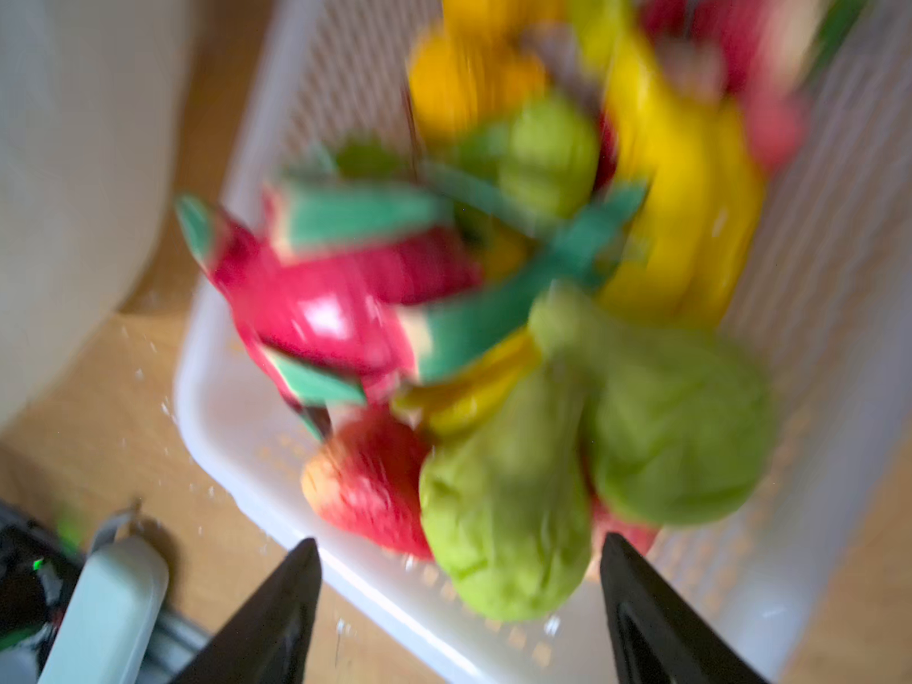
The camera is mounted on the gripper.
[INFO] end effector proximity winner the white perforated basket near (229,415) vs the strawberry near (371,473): strawberry
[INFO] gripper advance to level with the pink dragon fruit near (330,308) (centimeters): 7
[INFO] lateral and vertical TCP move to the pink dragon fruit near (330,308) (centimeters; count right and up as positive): [-4, +3]
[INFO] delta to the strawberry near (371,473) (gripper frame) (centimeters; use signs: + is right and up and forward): [-3, -3, +5]
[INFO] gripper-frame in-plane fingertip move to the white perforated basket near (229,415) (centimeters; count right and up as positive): [-12, -4]
